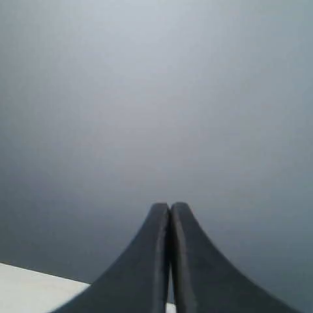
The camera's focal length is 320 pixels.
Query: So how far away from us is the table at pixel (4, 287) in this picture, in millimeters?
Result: approx. 599 millimeters
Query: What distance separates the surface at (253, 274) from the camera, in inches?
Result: approx. 42.0 inches
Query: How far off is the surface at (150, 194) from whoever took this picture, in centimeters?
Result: approx. 97.4 centimeters
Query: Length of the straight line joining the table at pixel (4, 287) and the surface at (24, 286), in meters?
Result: approx. 0.036 meters
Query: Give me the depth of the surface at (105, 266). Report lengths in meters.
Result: approx. 0.978 meters
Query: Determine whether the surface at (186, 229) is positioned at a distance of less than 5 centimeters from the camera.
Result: no
